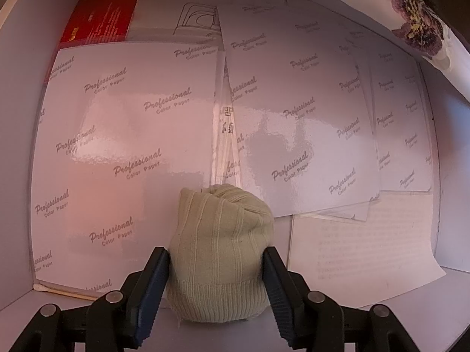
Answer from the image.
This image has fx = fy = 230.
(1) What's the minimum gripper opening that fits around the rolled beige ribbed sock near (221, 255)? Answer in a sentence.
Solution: My estimate is 47 millimeters.
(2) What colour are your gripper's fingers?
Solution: Your gripper's fingers are black.
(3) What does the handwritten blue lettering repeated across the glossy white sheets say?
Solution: The repeated lettering is printed in a dark greyish tone, not handwritten in blue, and it reads "Professional Color Paper".
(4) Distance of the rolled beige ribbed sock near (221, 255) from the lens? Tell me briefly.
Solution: Approximately 107 millimeters.
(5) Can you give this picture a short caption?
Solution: Gripper around a bundled sock above photo paper
